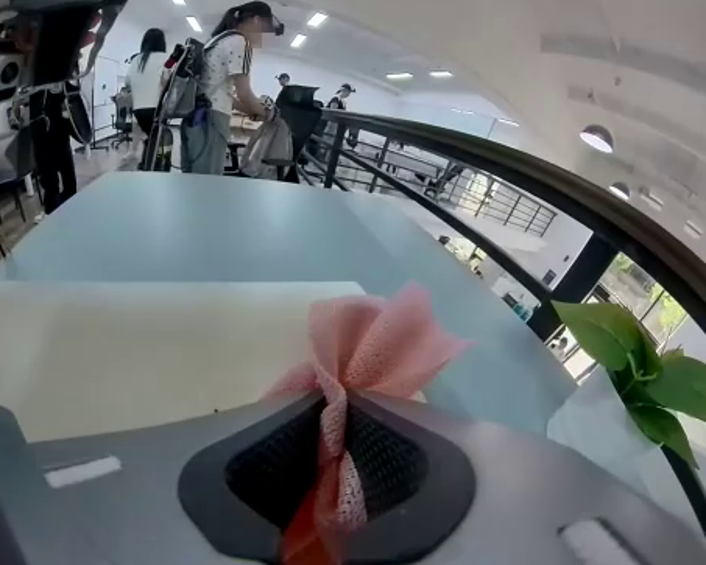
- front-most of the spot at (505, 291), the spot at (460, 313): the spot at (460, 313)
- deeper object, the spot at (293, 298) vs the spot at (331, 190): the spot at (331, 190)
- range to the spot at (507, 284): 7.13 meters
